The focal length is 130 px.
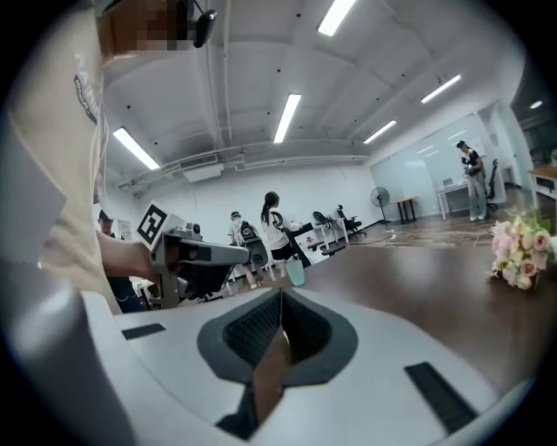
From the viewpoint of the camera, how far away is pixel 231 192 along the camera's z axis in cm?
348.0

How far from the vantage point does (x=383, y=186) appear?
14.136 feet

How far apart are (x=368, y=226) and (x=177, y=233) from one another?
5.463m

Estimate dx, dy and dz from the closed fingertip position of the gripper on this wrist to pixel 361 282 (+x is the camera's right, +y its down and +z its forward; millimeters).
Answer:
(294, 163, 298)

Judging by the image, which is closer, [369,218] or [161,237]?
[161,237]

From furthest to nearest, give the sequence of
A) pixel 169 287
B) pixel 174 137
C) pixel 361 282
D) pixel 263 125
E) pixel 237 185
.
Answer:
pixel 237 185 > pixel 263 125 > pixel 174 137 > pixel 361 282 > pixel 169 287

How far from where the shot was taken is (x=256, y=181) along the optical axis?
3.689 m

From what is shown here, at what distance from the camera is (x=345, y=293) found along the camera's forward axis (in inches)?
15.12

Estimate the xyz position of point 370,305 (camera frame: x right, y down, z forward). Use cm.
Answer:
(24.1, 22.5, 28.1)

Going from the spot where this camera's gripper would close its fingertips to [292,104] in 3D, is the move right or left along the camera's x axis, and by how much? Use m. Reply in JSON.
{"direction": "right", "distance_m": 0.186}

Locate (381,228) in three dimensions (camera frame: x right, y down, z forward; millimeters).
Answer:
(3398, 205, 3824)

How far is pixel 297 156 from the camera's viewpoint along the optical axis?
3734 mm

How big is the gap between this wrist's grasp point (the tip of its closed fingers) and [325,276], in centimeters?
53.9

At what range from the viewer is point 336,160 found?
4.404 meters

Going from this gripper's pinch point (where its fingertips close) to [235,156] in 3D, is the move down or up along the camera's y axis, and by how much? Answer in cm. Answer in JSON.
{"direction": "up", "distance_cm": 178.2}

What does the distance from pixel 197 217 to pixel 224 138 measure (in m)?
2.122

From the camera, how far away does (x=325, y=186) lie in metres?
4.203

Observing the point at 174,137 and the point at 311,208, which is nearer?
the point at 174,137

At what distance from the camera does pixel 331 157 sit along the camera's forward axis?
3.983 meters

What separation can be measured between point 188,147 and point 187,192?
4.044 feet

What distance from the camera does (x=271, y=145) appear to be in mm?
3453

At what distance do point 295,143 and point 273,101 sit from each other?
1.756 meters

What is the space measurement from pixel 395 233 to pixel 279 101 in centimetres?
423.4

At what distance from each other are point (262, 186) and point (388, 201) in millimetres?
4601

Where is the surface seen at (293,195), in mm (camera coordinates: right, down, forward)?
(370, -815, 3889)

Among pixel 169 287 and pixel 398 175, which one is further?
pixel 398 175

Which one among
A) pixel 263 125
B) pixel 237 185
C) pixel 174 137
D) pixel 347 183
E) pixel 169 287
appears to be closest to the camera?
pixel 169 287
